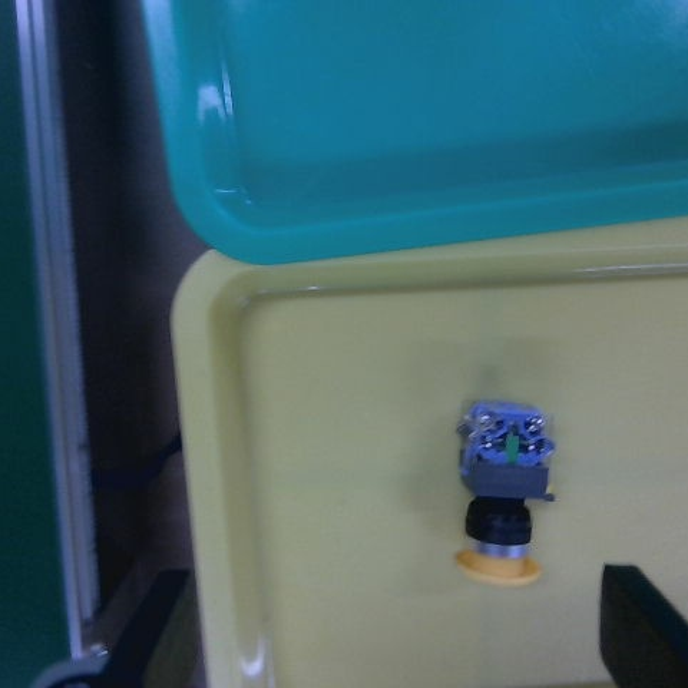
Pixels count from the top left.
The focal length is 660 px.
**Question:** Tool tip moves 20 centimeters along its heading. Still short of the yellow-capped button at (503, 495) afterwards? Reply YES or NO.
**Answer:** NO

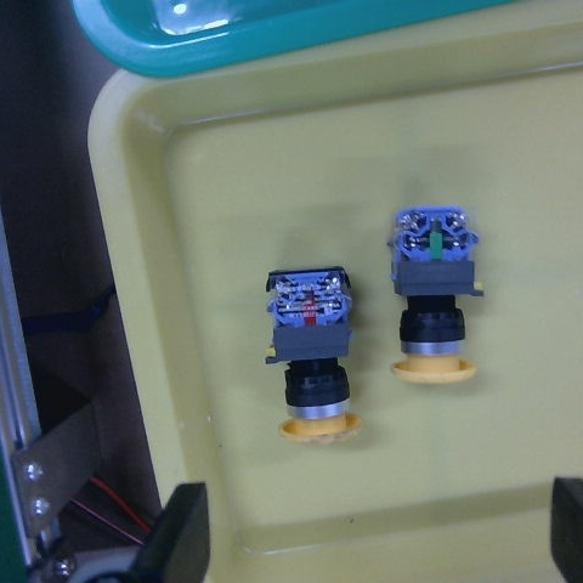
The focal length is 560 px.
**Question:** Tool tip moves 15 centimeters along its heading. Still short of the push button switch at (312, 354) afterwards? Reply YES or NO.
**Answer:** NO

